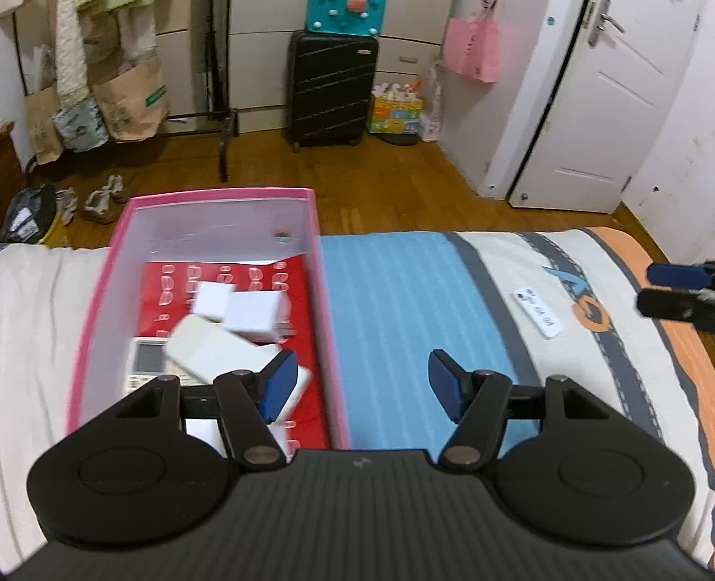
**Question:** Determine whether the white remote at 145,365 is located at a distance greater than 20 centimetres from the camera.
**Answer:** Yes.

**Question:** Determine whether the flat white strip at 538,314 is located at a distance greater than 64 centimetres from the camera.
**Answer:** No.

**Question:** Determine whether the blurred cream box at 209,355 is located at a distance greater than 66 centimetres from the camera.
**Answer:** No.

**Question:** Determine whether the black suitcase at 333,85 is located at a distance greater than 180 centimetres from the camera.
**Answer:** No.

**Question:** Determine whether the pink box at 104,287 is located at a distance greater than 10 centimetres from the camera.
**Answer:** Yes.

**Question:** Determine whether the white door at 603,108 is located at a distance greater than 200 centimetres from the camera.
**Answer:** No.

